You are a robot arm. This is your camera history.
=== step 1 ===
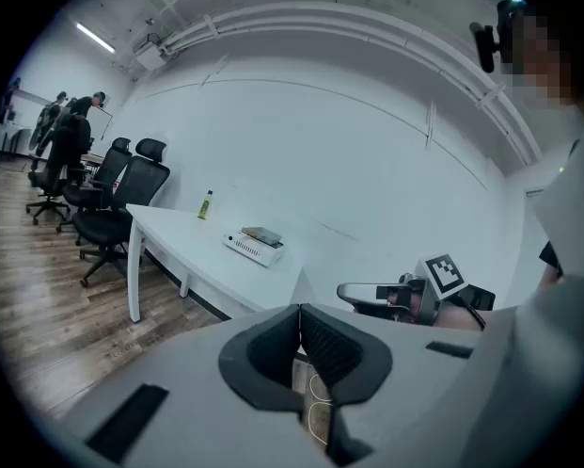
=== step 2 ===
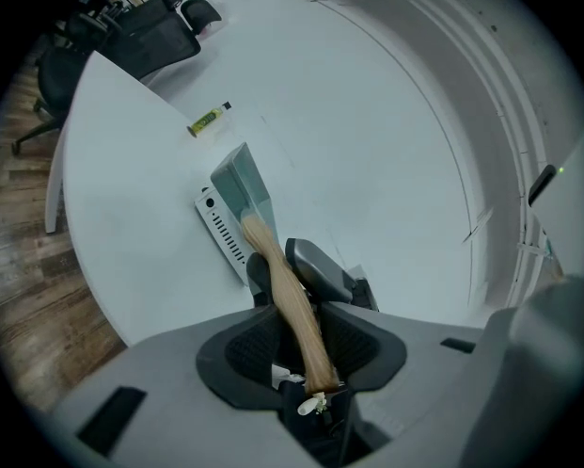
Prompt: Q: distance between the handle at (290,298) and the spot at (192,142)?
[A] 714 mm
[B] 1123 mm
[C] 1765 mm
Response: [A] 714 mm

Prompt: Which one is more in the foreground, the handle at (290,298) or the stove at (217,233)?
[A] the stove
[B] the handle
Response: [B] the handle

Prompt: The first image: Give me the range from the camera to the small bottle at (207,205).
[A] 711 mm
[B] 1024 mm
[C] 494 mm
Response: [B] 1024 mm

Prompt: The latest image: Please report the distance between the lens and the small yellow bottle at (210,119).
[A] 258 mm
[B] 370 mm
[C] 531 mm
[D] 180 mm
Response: [C] 531 mm

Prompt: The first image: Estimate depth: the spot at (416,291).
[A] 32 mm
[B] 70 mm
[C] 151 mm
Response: [C] 151 mm

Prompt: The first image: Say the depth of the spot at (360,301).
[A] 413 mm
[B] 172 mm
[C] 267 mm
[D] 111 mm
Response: [B] 172 mm

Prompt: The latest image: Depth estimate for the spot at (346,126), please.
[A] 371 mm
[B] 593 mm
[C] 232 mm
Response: [B] 593 mm

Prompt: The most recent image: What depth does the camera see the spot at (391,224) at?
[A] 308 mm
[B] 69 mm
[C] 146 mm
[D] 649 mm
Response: [D] 649 mm

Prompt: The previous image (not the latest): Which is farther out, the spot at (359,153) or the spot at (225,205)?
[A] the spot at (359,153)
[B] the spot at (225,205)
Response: [B] the spot at (225,205)

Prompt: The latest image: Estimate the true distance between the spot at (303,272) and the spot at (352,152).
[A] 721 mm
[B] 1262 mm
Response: [A] 721 mm

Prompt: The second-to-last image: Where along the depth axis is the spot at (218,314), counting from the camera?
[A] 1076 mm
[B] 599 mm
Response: [A] 1076 mm

